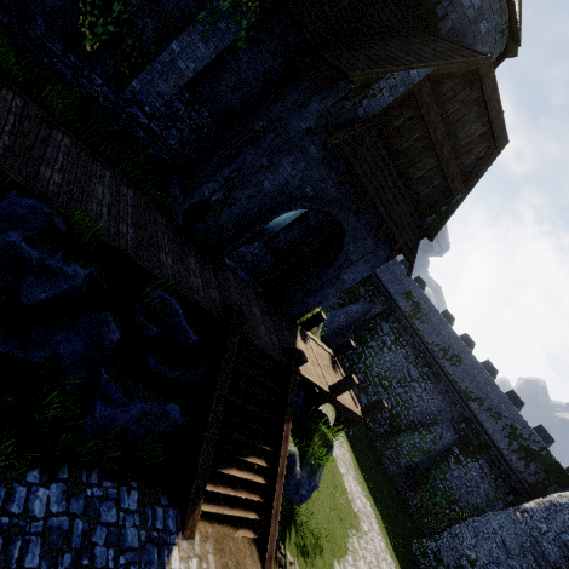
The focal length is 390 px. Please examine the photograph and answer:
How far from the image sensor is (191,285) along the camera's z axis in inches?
366

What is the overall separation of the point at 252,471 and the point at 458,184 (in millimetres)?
10348

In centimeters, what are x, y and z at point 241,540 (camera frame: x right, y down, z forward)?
(-102, 579, 917)

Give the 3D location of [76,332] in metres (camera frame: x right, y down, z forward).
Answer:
(-3.45, 0.78, 6.22)

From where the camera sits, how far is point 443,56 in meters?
9.90

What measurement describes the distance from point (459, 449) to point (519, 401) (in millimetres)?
7208

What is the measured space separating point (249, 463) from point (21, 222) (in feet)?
25.4

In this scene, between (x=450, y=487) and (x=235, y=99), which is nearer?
(x=235, y=99)

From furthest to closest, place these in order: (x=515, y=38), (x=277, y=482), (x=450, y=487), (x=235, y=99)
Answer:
(x=450, y=487) → (x=515, y=38) → (x=235, y=99) → (x=277, y=482)

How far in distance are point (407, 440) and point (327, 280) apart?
73.0 feet

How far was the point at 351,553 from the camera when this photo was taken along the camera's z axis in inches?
701

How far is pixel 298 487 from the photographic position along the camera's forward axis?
12.1m

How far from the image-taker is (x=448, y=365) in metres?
33.3

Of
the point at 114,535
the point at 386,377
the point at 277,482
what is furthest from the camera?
the point at 386,377

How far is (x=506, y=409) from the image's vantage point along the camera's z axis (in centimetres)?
2986

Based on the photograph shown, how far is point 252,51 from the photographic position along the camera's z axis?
1065cm

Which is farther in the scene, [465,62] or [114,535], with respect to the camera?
[465,62]

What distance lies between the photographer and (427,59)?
31.9 ft

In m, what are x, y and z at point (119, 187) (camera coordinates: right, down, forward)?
(-3.99, -2.36, 8.88)

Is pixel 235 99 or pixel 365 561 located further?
pixel 365 561

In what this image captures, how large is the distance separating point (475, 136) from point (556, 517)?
899 inches

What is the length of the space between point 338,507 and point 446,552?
1034 cm

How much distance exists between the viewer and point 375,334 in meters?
38.4
